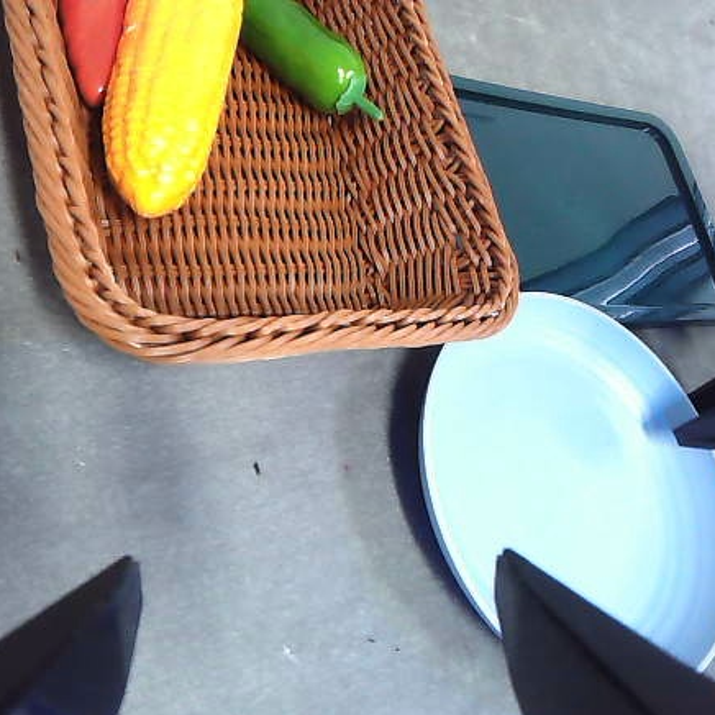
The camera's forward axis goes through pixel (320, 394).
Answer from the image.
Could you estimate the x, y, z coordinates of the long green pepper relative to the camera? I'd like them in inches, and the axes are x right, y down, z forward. -0.2, -6.2, 13.9
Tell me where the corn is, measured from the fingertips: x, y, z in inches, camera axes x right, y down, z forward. -2.3, -6.3, 6.6
